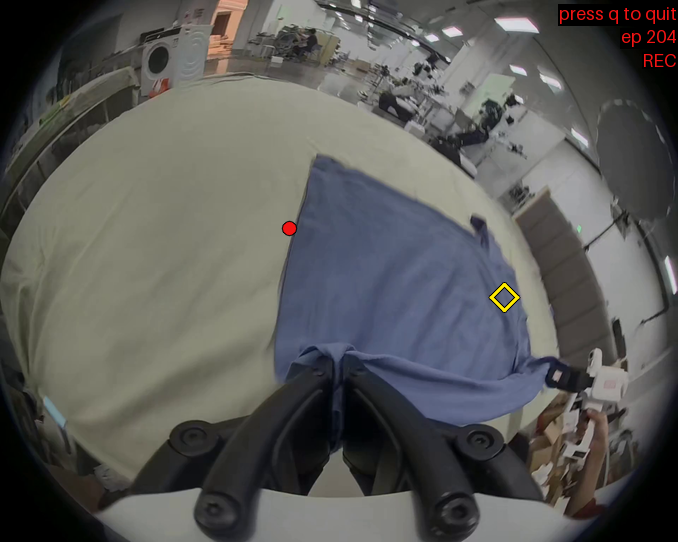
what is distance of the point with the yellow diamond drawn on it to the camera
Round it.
37 centimetres
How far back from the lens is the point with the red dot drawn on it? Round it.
23 centimetres
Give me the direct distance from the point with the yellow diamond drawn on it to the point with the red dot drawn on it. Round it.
49 centimetres
